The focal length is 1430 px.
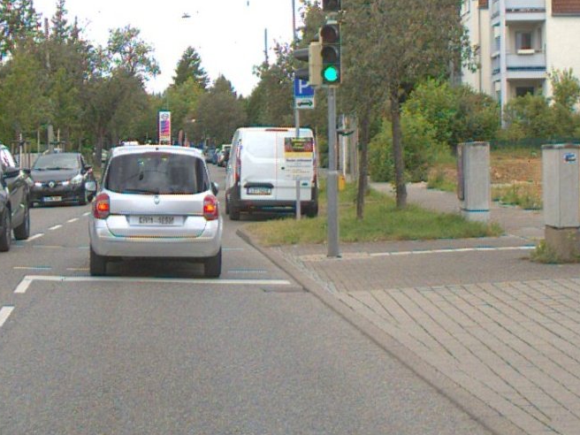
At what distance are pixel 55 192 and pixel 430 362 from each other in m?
29.6

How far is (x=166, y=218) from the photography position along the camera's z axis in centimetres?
1684

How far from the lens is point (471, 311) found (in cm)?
1374

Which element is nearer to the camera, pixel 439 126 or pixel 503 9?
pixel 439 126

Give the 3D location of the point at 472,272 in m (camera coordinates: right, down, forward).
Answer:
(2.18, 0.62, 17.36)

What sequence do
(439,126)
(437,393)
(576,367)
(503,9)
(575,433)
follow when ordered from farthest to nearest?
(503,9) → (439,126) → (576,367) → (437,393) → (575,433)

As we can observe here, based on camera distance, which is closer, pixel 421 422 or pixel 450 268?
pixel 421 422

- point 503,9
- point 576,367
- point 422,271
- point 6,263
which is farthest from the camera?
point 503,9

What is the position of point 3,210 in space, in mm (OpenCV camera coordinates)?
(-4275, -96, 21168)

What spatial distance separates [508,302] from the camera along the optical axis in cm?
1428

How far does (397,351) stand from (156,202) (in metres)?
5.89

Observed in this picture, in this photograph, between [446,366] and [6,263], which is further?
[6,263]

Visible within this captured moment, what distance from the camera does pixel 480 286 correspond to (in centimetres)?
1571

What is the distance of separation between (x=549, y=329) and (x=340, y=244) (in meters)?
10.5

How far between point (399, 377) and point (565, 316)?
10.6 ft

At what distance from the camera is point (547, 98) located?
7131 centimetres

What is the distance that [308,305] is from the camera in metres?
15.1

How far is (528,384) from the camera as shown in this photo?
9773mm

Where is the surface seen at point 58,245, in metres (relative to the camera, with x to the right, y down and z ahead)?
(-3.85, 0.45, 23.61)

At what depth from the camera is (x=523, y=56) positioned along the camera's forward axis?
70720mm

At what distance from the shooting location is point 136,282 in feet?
56.8

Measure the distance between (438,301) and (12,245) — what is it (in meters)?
9.03

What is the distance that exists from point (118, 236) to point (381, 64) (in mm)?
10225
